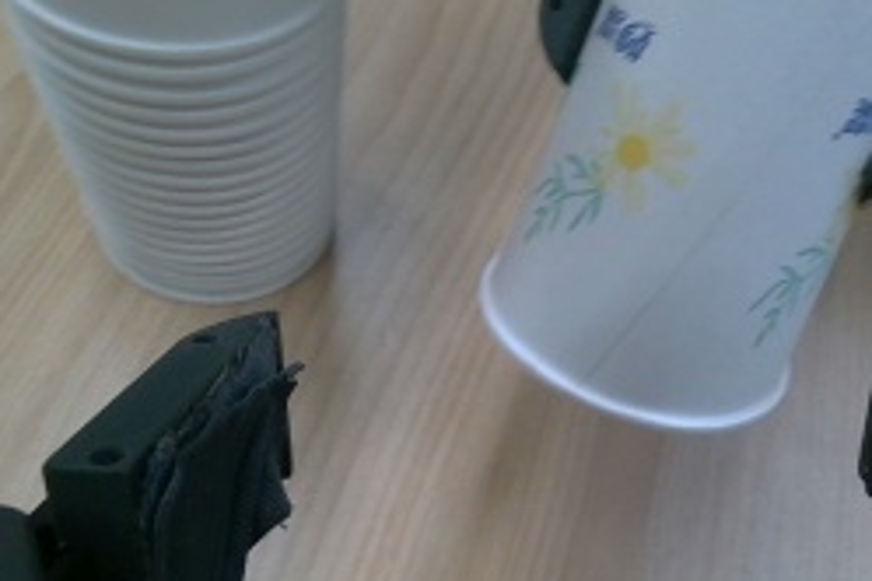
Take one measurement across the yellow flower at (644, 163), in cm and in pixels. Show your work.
Real size ≈ 1.5 cm
Edge pixels: (635, 206), (656, 114)
Size in pixels = √((656 − 635)² + (206 − 114)²) = 94 px
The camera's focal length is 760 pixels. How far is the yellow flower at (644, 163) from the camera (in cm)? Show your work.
Depth = focal length × real size ÷ size in pixels = 760 × 1.5 ÷ 94 = 12.1 cm
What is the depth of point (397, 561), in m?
0.202
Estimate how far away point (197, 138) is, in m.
0.167
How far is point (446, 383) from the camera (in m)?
0.229
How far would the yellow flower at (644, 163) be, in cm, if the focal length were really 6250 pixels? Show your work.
Depth = focal length × real size ÷ size in pixels = 6250 × 1.5 ÷ 94 = 99.7 cm
